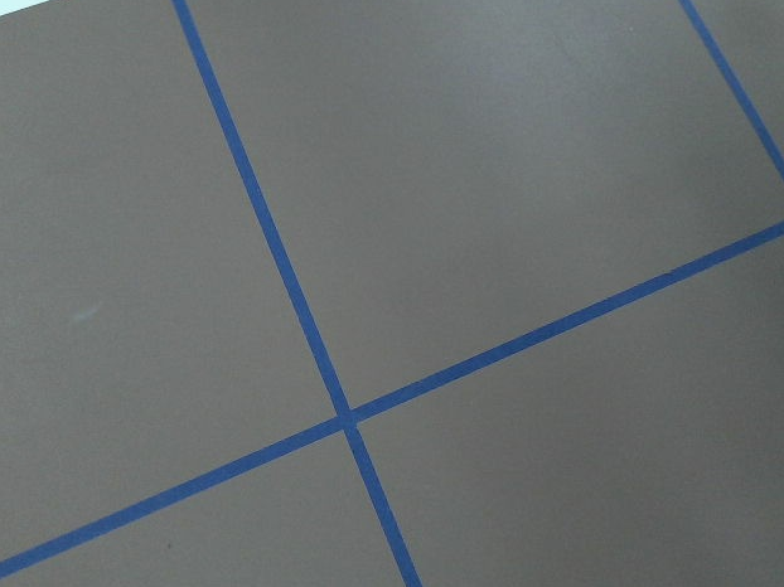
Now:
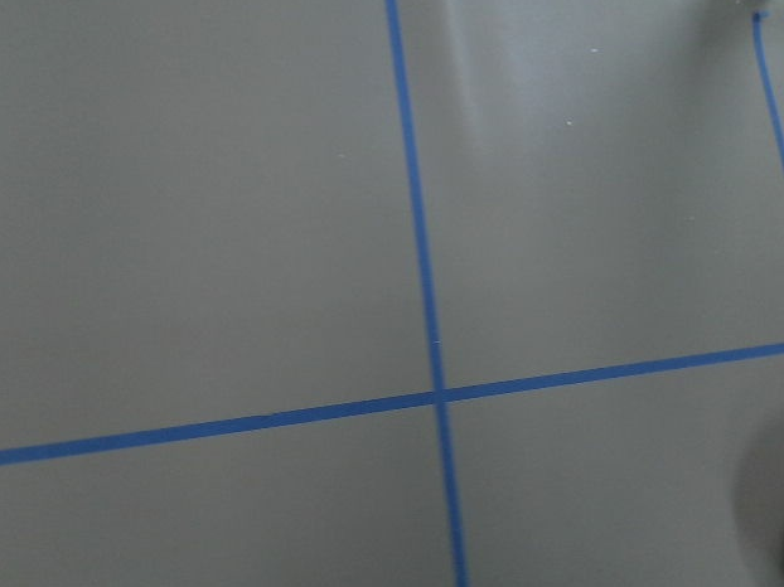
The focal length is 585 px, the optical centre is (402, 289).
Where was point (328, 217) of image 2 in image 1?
[625, 92]
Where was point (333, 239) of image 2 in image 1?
[638, 110]
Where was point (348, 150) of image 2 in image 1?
[619, 27]
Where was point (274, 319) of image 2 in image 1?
[615, 195]
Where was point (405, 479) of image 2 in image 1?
out of view
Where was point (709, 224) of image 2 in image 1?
out of view
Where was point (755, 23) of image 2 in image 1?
out of view
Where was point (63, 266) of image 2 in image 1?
[423, 199]
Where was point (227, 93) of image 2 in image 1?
[497, 10]
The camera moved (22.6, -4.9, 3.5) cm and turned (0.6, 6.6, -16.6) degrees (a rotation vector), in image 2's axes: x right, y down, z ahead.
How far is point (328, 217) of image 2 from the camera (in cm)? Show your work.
In image 1: (625, 92)
Lens distortion: small
Corrected for the turn = (625, 92) rotated by (-0.6, -6.6, 16.6) degrees = (594, 166)
Disparity in x = 594 - 328 = 266 px
Pixels from centre = 594 - 402 = 192 px
Depth = (focal length × move right - pixels from centre × move ahead) / disparity = (585 × 22.6 - 192 × 3.5) / 266 = (13221 - 672) / 266 = 12549 / 266 = 47.2 cm
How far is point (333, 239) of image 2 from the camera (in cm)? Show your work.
In image 1: (638, 110)
Lens distortion: small
Corrected for the turn = (638, 110) rotated by (-0.6, -6.6, 16.6) degrees = (601, 186)
Disparity in x = 601 - 333 = 268 px
Pixels from centre = 601 - 402 = 199 px
Depth = (focal length × move right - pixels from centre × move ahead) / disparity = (585 × 22.6 - 199 × 3.5) / 268 = (13221 - 696.5) / 268 = 12524.5 / 268 = 46.7 cm
